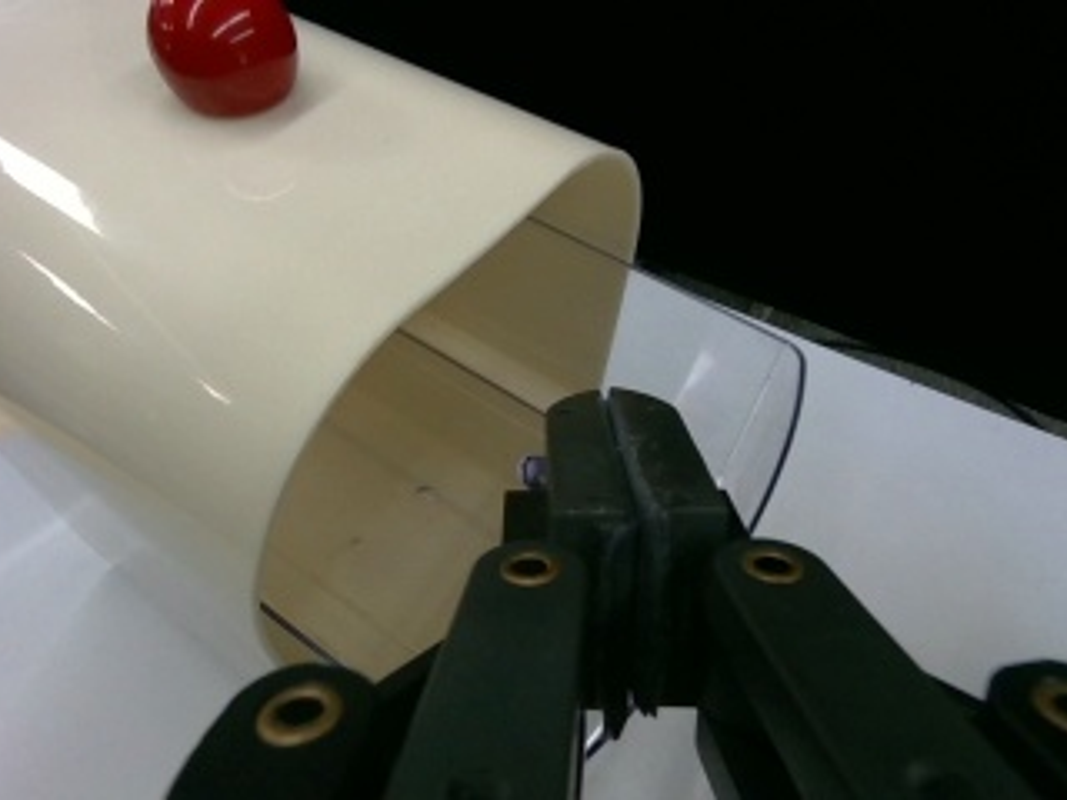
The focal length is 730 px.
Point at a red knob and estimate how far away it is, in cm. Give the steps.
Position in the image: (221, 51)
Opposite edges: (155, 60), (295, 60)
Size in pixels = 295 - 155 = 140 px
Physical size ≈ 2.3 cm
Depth = focal length * physical size / size in pixels = 730 * 2.3 / 140 = 12.0 cm
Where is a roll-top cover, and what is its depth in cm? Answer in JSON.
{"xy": [178, 301], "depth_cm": 11.6}
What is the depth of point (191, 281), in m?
0.117
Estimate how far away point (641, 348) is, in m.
0.400
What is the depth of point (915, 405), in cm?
38.5
